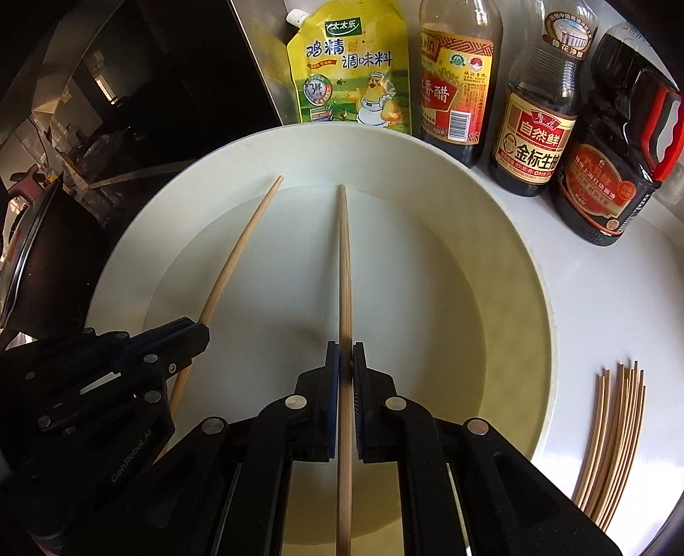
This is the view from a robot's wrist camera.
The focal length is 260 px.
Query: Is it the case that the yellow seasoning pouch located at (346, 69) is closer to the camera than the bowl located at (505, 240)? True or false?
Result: False.
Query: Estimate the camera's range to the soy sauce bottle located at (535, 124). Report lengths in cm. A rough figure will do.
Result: 13 centimetres from the camera.
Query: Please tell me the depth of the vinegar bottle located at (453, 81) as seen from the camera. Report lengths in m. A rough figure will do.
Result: The vinegar bottle located at (453, 81) sits about 0.14 metres away.
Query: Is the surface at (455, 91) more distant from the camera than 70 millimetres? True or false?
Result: True.
